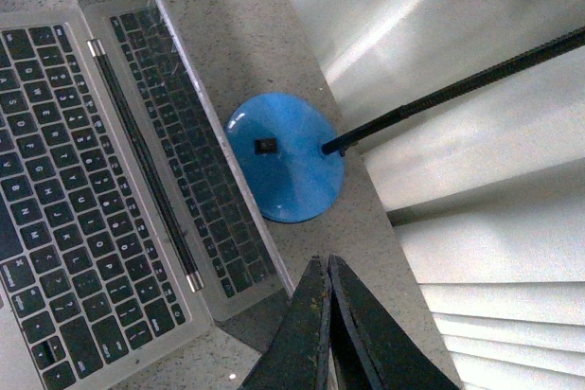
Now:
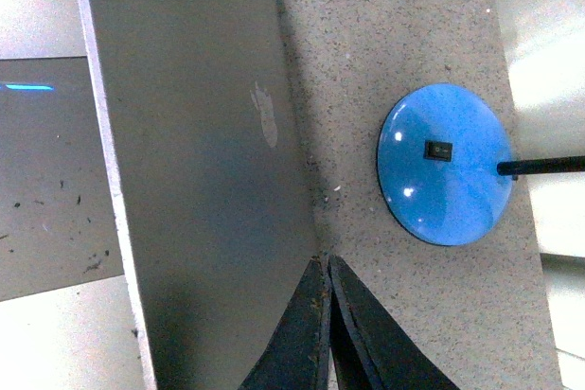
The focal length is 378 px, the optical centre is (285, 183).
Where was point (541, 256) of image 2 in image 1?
[387, 213]
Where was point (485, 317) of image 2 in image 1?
hidden
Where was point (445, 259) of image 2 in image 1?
[303, 233]
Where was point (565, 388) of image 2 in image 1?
[433, 313]
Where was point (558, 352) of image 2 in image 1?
[420, 286]
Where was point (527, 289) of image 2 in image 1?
[381, 241]
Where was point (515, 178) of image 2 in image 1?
[343, 154]
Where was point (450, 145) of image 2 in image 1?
[274, 139]
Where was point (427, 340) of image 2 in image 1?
hidden
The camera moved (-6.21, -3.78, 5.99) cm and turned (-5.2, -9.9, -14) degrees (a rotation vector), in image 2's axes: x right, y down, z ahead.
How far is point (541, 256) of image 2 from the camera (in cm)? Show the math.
In image 1: (387, 213)
Lens distortion: small
With the camera's turn undone = (387, 213) rotated by (5.2, 9.9, 14) degrees = (453, 213)
Shift in x = 453 - 541 = -88 px
Pixels from centre = 453 - 285 = 168 px
Depth = (focal length * move right - pixels from centre * move ahead) / shift = (378 * (-6.21) - 168 * 5.99) / (-88) = (-2347.38 - 1006.32) / (-88) = -3353.7 / (-88) = 38.1 cm
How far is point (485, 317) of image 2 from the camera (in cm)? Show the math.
In image 1: hidden, so can't triangulate
Depth by eye: about 33.4 cm
